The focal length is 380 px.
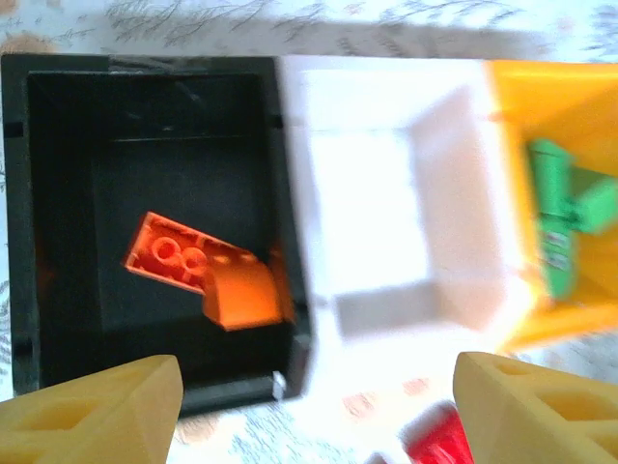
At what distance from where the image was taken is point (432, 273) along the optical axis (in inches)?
10.78

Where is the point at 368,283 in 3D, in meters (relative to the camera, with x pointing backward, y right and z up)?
(-0.261, 0.039, -0.035)

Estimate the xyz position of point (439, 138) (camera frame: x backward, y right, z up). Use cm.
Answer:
(-25.9, 8.8, 6.5)

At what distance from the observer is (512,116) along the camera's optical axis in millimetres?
214

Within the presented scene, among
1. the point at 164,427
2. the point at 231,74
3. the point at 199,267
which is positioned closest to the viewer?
the point at 164,427

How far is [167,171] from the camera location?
0.239m

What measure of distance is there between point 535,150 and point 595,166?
0.056 meters

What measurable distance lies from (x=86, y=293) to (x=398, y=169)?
8.51 inches

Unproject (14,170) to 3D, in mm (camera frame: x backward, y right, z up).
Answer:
(-151, -121, 25)

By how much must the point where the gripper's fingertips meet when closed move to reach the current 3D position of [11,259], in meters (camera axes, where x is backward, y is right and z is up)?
(-0.052, -0.120, 0.024)

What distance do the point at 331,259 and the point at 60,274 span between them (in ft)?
0.508

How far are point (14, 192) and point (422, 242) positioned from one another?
23.8 cm

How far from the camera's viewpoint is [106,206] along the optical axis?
0.229m

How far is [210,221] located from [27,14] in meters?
0.172

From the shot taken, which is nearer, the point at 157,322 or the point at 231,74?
the point at 231,74

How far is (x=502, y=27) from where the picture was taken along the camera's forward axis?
322 millimetres

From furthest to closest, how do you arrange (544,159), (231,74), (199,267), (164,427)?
(544,159) → (199,267) → (231,74) → (164,427)

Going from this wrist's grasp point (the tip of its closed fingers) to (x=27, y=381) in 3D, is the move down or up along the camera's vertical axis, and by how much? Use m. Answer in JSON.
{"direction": "down", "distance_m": 0.023}

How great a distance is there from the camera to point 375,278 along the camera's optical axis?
0.864 ft

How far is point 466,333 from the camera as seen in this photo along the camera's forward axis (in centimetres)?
22.7

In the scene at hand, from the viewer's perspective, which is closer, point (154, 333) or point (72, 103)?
point (72, 103)

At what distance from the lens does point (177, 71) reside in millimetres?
175

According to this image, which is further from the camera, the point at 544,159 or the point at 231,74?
the point at 544,159

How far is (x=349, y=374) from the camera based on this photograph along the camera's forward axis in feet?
0.827

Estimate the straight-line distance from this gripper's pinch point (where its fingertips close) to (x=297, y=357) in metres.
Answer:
0.091

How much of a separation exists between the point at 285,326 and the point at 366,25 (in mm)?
237

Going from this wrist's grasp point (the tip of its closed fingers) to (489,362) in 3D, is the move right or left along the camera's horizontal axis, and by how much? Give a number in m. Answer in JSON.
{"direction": "right", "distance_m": 0.037}
